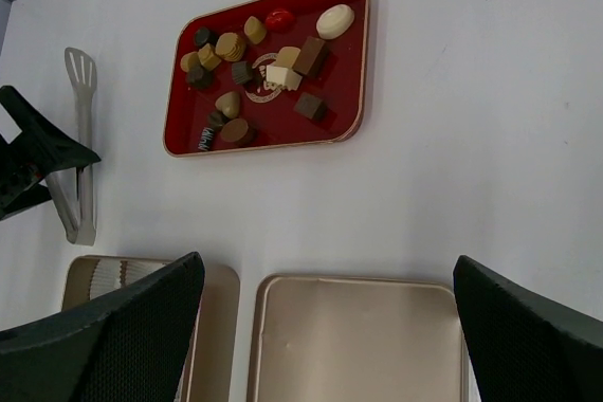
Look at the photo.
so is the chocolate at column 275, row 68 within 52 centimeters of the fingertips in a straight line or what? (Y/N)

Y.

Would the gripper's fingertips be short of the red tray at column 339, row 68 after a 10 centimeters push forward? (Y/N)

Y.

